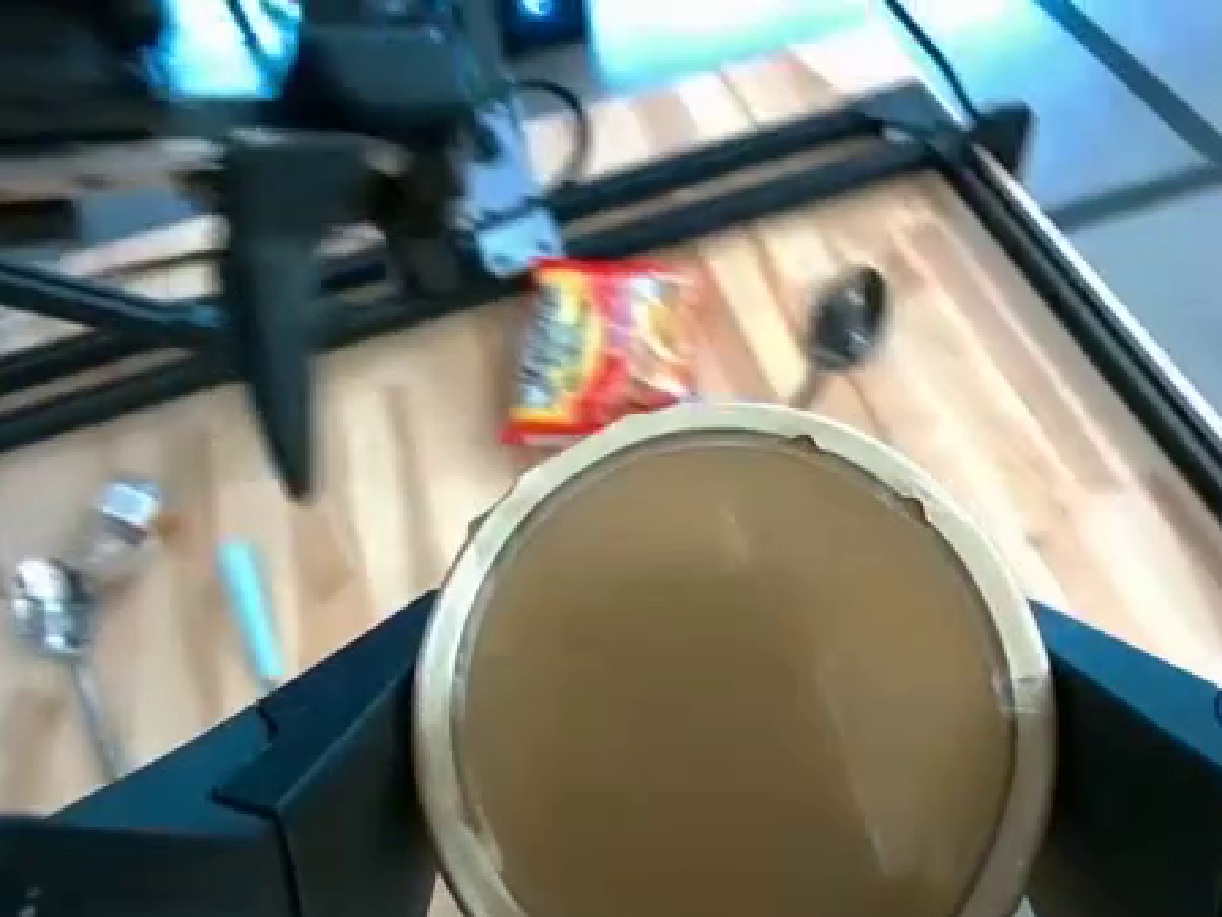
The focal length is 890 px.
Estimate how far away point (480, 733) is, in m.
0.08
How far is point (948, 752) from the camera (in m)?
0.08
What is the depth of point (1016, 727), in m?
0.08
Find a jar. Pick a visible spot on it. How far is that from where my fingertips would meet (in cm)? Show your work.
Where the fingertips would meet: pixel (727, 637), depth ~ 10.9 cm
Jar: pixel (736, 714), depth ~ 8.0 cm
Ahead = object depth - fingertip depth = 8.0 - 10.9 = -2.9 cm
Right of the fingertips ~ -0.2 cm
Down from the fingertips ~ 0.2 cm
Distance = sqrt(ahead**2 + right**2 + down**2) = sqrt((-2.9)**2 + (-0.2)**2 + 0.2**2) = 2.9 cm
